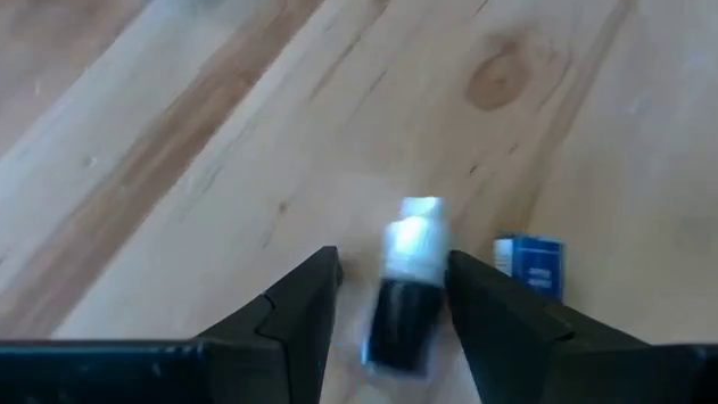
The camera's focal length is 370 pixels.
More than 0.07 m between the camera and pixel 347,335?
yes
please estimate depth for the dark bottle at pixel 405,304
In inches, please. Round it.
4 in.
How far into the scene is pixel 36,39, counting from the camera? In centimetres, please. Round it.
Estimated at 11 cm.
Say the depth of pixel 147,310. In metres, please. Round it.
Estimated at 0.10 m.
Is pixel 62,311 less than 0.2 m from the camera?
yes
